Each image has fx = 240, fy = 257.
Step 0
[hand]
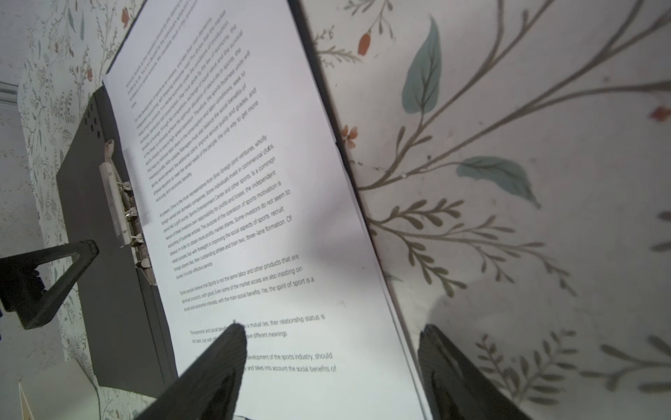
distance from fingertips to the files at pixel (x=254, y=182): 9.0 cm
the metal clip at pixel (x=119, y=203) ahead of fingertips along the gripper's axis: 11.8 cm
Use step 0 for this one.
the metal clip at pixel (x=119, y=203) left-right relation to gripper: left
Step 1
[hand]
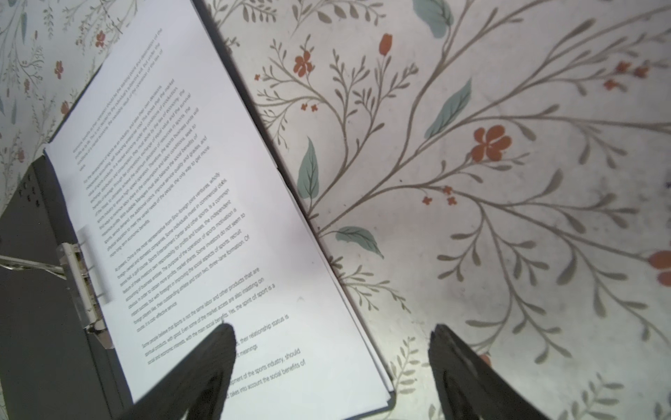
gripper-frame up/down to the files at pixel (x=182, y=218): up by 0.4 cm
